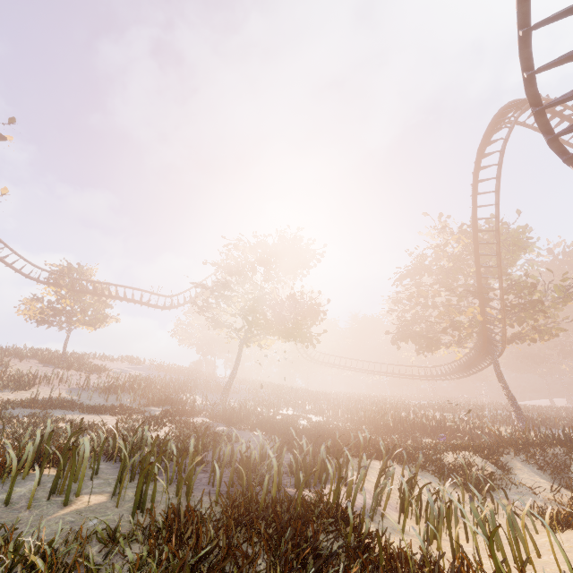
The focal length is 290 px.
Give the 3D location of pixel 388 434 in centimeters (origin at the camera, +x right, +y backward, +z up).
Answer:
(646, -1822, -942)

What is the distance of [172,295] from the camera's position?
33.9m

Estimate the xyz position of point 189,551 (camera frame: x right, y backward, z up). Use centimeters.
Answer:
(-115, -339, -313)

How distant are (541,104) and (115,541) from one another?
1294cm

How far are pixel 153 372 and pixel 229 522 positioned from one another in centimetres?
4551

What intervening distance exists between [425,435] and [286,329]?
11.9 m

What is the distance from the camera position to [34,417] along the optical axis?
1366 cm

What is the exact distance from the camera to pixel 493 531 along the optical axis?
354 centimetres

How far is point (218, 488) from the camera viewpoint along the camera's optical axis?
5340mm

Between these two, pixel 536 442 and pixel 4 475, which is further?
pixel 536 442

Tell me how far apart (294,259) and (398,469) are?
17.5 m

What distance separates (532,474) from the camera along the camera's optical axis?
11625 millimetres

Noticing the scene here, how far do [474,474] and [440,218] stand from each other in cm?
2913

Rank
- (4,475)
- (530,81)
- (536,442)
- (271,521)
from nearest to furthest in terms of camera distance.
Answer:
(271,521)
(4,475)
(530,81)
(536,442)

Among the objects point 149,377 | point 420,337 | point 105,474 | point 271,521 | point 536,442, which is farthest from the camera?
point 149,377

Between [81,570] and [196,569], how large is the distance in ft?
4.47

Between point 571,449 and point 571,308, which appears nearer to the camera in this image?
point 571,449

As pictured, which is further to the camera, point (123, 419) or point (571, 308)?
point (571, 308)

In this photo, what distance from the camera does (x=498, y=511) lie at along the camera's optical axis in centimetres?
834

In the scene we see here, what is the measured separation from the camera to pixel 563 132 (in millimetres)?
7859

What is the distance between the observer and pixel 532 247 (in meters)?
25.8

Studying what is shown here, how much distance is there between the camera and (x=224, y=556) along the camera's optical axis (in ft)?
11.0

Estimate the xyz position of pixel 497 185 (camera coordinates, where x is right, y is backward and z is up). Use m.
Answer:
(14.49, -19.69, 6.92)
